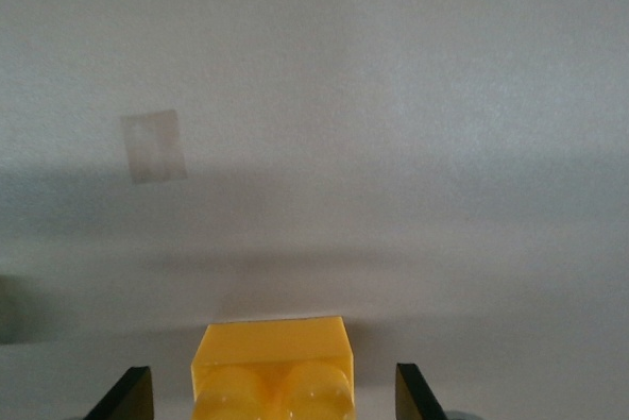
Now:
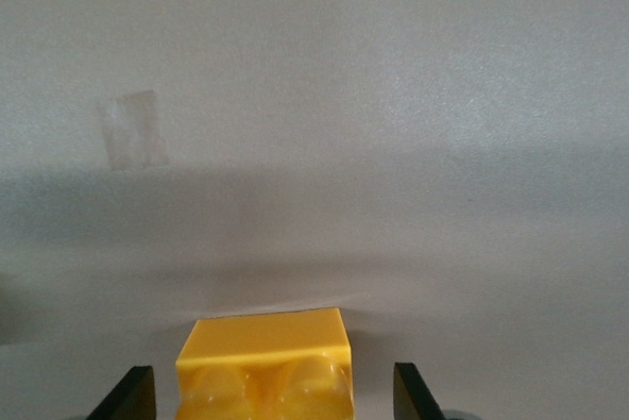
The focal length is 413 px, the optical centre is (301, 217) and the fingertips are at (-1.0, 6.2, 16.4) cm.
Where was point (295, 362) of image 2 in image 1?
[301, 366]
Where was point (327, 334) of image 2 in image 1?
[331, 341]
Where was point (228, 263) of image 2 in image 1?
[239, 270]
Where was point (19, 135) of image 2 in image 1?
[48, 148]
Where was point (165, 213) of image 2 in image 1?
[181, 223]
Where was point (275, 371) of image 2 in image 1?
[282, 375]
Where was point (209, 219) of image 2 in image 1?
[223, 229]
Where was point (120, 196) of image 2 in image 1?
[140, 207]
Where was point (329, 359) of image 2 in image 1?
[333, 365]
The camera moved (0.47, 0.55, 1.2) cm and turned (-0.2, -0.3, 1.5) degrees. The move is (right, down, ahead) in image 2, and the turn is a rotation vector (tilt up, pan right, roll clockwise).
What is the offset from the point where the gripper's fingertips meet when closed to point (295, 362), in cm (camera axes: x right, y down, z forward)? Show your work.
In image 1: (301, 366)
Lens distortion: small
Without the rotation = (301, 366) rotated by (0.2, 0.3, -1.5) degrees = (307, 364)
Parallax in x = 307 − 295 = 12 px
Pixels from centre = 307 − 301 = 6 px
Depth = (focal length × move right − pixels from centre × move ahead) / parallax = (413 × 0.47 − 6 × 1.2) / 12 = (194.11 − 7.2) / 12 = 186.91 / 12 = 15.6 cm
Right of the camera = (x − centre x) × depth / focal length = (295 − 301) × 15.6 / 413 = -0.2 cm
Down from the camera = (y − centre y) × depth / focal length = (362 − 217) × 15.6 / 413 = 5.5 cm
From the fingertips = (right, down, depth) − fingertips = (-0.2, 5.5, 15.6) − (-1.0, 6.2, 16.4) = (0.8, -0.7, -0.8) cm
If I closed now, would that point be between the fingertips? yes
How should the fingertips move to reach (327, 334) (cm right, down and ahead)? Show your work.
In image 1: (331, 341)
Lens distortion: small
Without the rotation = (331, 341) rotated by (0.2, 0.3, -1.5) degrees = (336, 339)
Parallax in x = 336 − 327 = 9 px, too small to triangulate
Estimated depth ≈ 16.1 cm
Right of the camera = (x − centre x) × depth / focal length = (327 − 301) × 16.1 / 413 = 1.0 cm
Down from the camera = (y − centre y) × depth / focal length = (334 − 217) × 16.1 / 413 = 4.6 cm
From the fingertips = (right, down, depth) − fingertips = (1.0, 4.6, 16.1) − (-1.0, 6.2, 16.4) = (2.0, -1.6, -0.3) cm
If I closed now, would that point be between the fingertips? maybe
